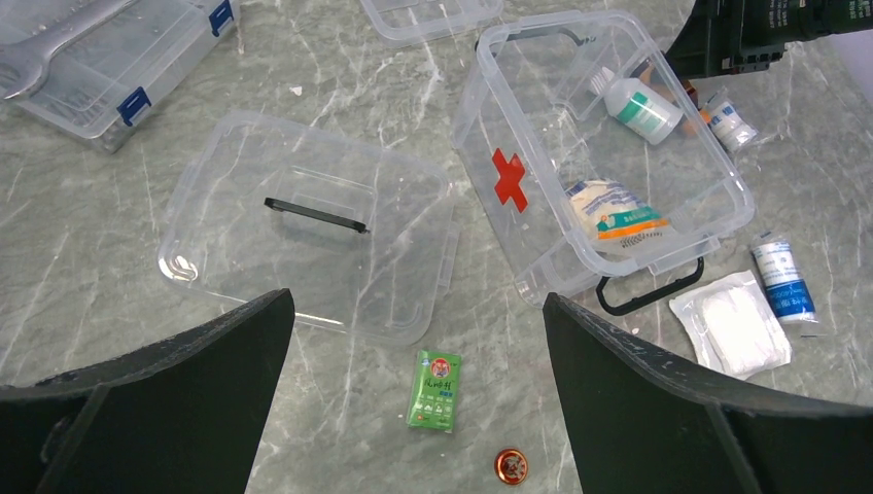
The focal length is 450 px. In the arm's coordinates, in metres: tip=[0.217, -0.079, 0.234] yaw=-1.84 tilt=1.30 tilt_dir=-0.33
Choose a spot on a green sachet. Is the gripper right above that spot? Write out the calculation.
Green sachet: at (438, 365)
Spot straight below the gripper: (363, 380)
Error right in the image ≈ 0.056 m
Error up in the image ≈ 0.011 m
Image right, in the arm's axes = (cos(yaw), sin(yaw)) = (cos(-1.84), sin(-1.84)) = (-0.266, -0.964)
Image up, in the arm's axes = (-sin(yaw), cos(yaw)) = (0.964, -0.266)
Move = error right · image right + error up · image up = 0.056 · (-0.266, -0.964) + 0.011 · (0.964, -0.266) = (-0.004, -0.057) m
Target = tip + move = (0.217, -0.079) + (-0.004, -0.057) = (0.213, -0.136) m
Distance to move = √((-0.004)² + (-0.057)²) = 0.057 m
Lined up (within 0.02 m)? 0.057 ≥ 0.02, so no
